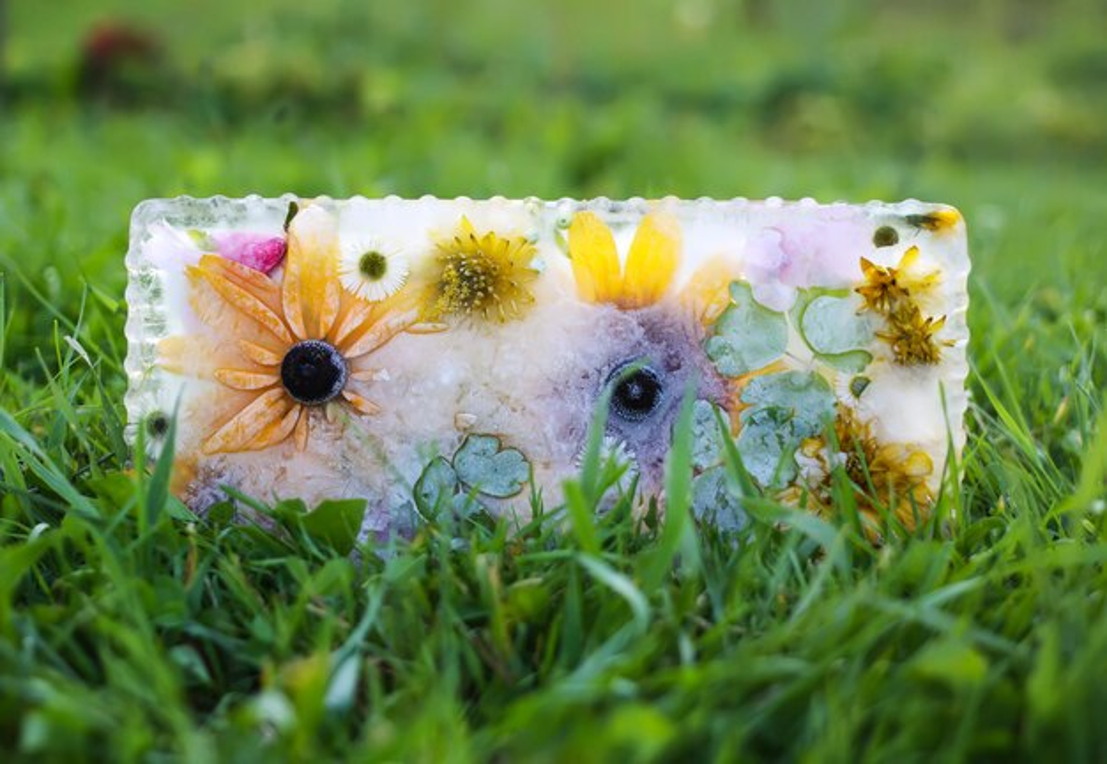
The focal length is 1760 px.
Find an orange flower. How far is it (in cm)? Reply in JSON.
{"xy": [294, 338], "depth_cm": 46.7}
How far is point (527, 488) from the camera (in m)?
0.465
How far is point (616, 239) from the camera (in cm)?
46.8
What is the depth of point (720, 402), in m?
0.468
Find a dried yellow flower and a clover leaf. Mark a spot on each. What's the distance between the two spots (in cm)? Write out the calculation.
Dried yellow flower: pixel (483, 276), depth ~ 46.5 cm
Clover leaf: pixel (780, 421), depth ~ 46.7 cm
Offset across the image ~ 8.8 cm
Depth offset = 46.7 - 46.5 = 0.2 cm
Total distance = sqrt(offset across the image**2 + depth offset**2) = sqrt(8.8**2 + 0.2**2) = 8.8 cm
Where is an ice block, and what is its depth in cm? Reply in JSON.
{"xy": [543, 345], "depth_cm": 46.7}
